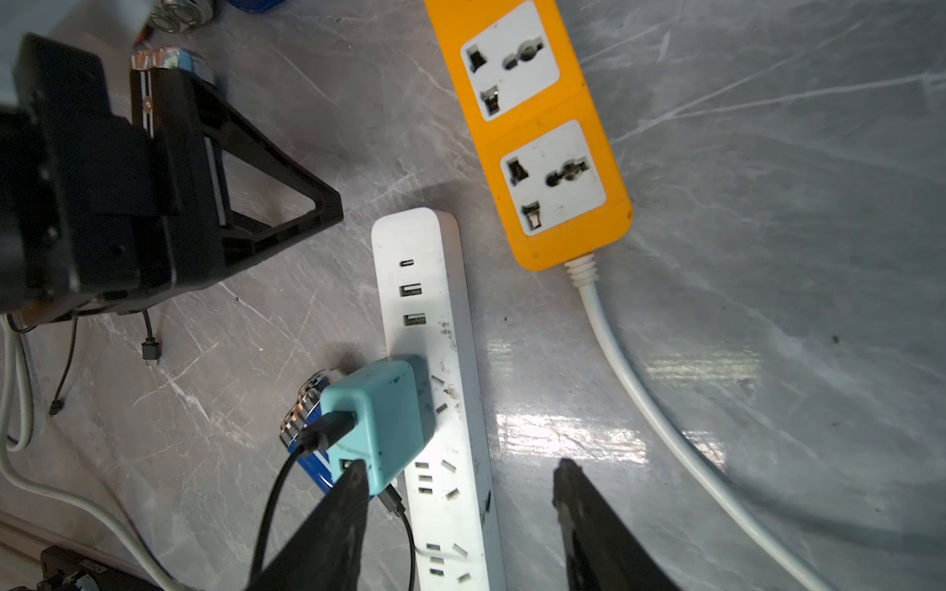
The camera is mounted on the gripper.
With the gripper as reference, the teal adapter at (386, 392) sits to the left.
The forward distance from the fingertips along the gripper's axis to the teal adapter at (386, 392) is 4.2 centimetres.
